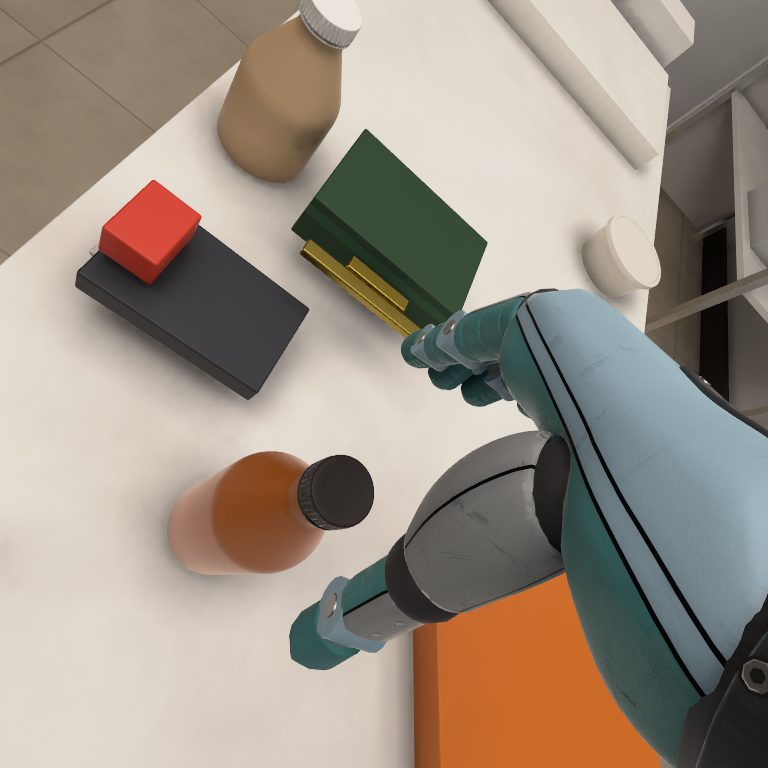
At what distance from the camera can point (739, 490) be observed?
0.069m

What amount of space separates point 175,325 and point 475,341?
0.259 meters

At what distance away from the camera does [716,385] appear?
2.472 m

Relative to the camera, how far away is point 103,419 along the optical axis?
36.0cm

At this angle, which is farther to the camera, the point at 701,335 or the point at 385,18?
the point at 701,335

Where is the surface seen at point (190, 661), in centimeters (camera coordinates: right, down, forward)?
(-13.1, 18.8, 34.5)

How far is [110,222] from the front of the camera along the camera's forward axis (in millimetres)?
314

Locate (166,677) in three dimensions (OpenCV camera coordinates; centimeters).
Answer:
(-14.3, 19.3, 33.4)

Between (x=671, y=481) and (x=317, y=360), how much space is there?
1.355ft

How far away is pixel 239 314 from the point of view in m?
0.382

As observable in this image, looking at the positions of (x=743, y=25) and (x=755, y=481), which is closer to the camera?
(x=755, y=481)

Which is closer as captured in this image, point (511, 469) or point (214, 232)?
point (511, 469)

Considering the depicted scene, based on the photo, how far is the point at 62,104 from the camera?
3.901ft

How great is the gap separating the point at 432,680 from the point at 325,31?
1.676 feet

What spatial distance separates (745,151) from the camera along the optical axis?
7.157ft

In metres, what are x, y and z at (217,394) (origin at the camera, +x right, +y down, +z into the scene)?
(-0.134, 0.008, 0.410)

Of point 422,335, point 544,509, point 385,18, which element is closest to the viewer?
point 544,509

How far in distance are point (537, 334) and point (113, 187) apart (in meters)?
0.417

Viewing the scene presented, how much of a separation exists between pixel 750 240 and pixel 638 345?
221.4cm

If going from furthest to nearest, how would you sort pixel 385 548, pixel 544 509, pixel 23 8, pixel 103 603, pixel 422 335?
1. pixel 23 8
2. pixel 385 548
3. pixel 103 603
4. pixel 422 335
5. pixel 544 509

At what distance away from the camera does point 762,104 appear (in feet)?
8.103

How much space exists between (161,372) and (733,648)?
39.5 cm

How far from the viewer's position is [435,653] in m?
0.412
